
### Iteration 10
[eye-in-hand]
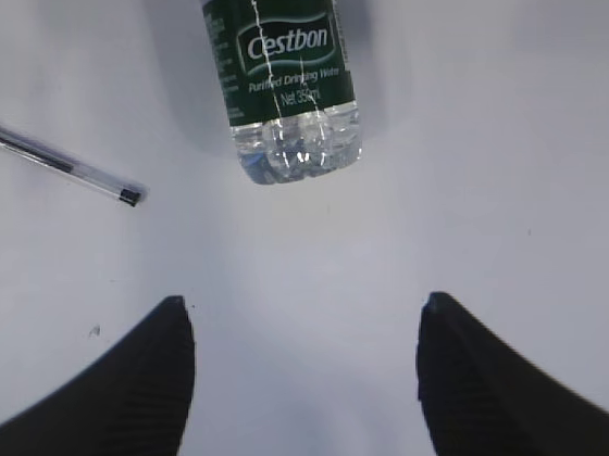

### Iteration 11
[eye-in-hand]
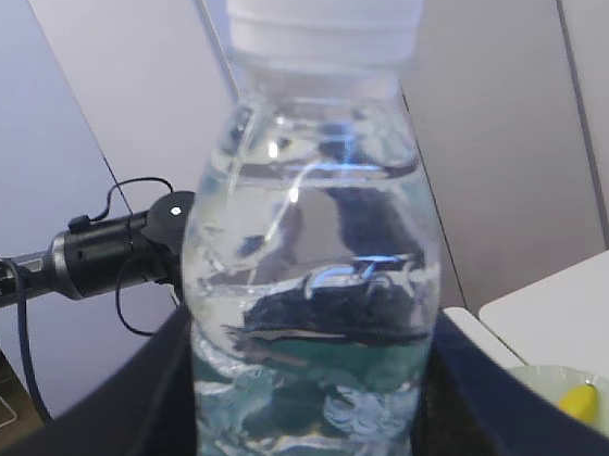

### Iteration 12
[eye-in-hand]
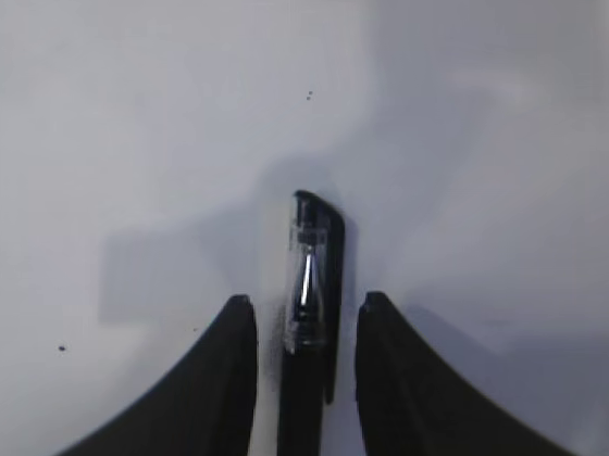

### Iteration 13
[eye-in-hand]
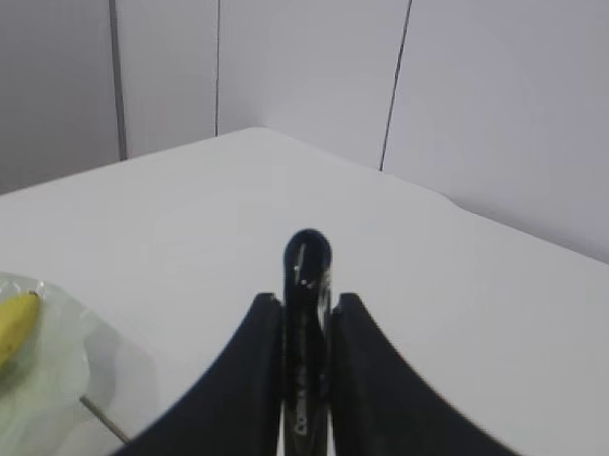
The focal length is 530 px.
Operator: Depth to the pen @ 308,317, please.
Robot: approximately 10 centimeters
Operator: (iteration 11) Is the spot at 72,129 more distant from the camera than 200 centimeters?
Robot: no
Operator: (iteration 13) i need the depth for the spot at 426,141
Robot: approximately 85 centimeters
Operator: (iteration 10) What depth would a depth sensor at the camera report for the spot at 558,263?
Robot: approximately 31 centimeters
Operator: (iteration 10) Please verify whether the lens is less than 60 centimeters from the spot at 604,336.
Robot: yes
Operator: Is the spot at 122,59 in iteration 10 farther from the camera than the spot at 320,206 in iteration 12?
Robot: yes
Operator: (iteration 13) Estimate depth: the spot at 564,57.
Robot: approximately 68 centimeters
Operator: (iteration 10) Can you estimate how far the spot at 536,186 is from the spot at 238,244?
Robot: approximately 17 centimeters
